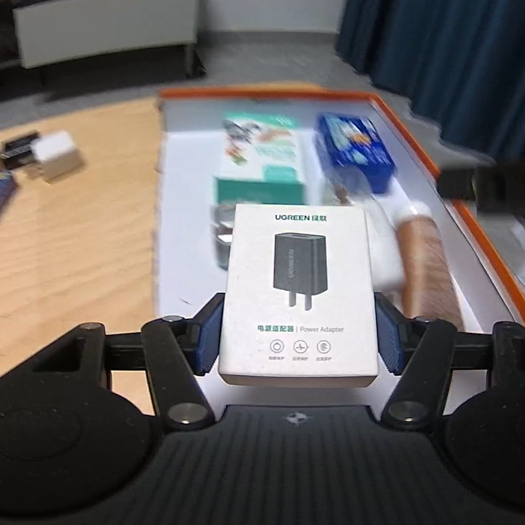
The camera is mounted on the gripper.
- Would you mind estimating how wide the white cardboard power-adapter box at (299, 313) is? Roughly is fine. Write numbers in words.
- Fifty-six millimetres
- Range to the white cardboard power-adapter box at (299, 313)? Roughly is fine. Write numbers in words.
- One hundred thirty-six millimetres
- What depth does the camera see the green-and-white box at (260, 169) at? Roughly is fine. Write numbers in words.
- Two hundred ninety-five millimetres
